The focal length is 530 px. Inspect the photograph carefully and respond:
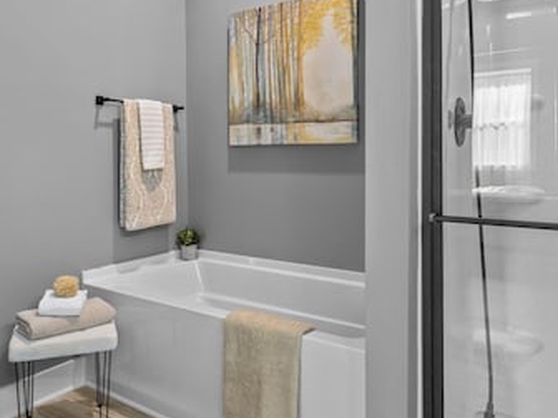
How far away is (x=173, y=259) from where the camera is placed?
322 centimetres

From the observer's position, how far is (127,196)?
279cm

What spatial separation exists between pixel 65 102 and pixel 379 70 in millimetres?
1591

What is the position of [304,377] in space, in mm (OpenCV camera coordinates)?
(83, 591, 1968)

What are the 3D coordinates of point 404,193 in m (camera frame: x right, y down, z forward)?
(0.38, -0.05, 1.68)

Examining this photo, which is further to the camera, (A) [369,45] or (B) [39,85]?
(B) [39,85]

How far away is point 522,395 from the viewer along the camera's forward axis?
1661 mm

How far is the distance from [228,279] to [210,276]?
0.44 feet

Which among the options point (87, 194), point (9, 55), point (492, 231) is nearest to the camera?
point (492, 231)

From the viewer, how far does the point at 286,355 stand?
1.98 m

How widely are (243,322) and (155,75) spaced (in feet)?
5.42

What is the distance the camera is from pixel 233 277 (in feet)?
10.2

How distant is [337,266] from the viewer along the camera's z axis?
2.84 m

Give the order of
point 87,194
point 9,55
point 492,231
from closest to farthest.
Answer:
1. point 492,231
2. point 9,55
3. point 87,194

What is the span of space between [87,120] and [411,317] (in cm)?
183

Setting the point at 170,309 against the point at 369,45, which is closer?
the point at 369,45

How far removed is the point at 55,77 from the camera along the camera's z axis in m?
2.43

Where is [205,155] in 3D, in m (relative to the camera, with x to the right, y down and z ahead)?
(-0.46, -0.34, 3.22)

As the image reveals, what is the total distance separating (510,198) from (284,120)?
4.77 feet

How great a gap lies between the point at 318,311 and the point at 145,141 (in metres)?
1.30

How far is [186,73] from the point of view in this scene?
3.24 metres

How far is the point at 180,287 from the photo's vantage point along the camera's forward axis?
3113mm
